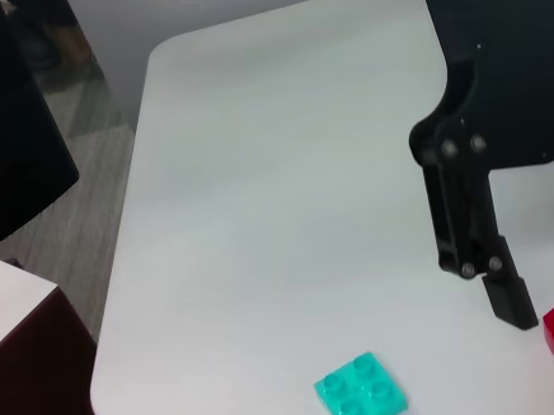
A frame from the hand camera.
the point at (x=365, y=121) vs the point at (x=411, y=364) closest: The point at (x=411, y=364).
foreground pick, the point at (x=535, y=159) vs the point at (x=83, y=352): The point at (x=535, y=159).
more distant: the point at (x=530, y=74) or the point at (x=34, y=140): The point at (x=34, y=140).
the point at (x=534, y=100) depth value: 0.23 m.
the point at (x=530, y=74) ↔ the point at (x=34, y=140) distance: 0.58 m.
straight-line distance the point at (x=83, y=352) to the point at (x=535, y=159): 0.71 m.
